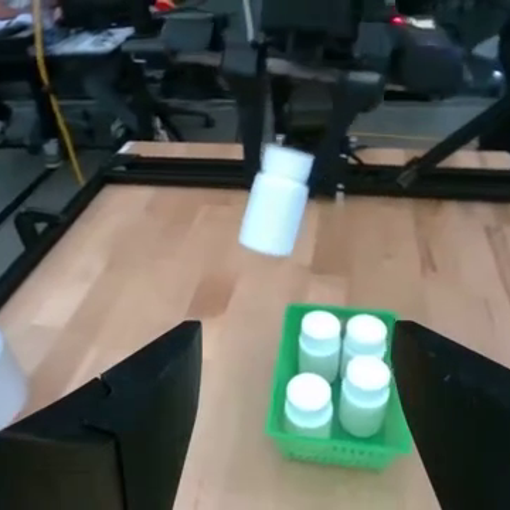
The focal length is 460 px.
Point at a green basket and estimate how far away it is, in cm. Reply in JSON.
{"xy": [344, 451], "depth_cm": 36.6}
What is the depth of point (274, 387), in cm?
39.6
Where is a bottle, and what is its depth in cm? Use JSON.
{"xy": [367, 381], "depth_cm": 37.7}
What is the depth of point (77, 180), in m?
2.88
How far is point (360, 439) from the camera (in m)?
0.41
